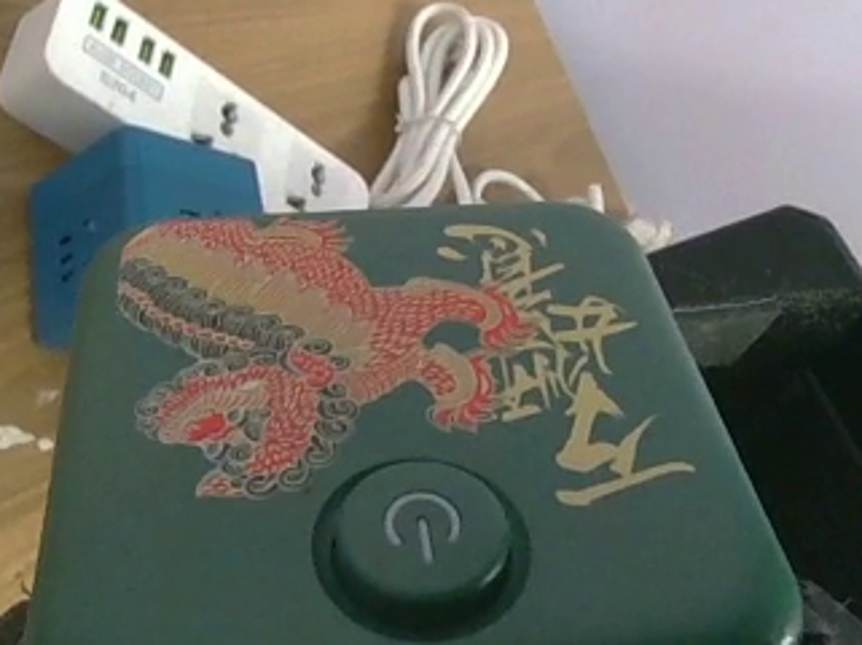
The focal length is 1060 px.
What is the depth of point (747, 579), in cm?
7.5
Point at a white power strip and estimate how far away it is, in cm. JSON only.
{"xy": [89, 68], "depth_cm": 36.7}
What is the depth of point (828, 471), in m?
0.153
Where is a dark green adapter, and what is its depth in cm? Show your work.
Location: (412, 606)
Endpoints: (38, 576), (773, 542)
Span in the image = sqrt((773 - 38)**2 + (576 - 542)**2) = 736 px
True span ~ 5.3 cm
Depth = focal length * true span / span in the image = 1060 * 5.3 / 736 = 7.6 cm
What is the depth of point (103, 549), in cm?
7.5
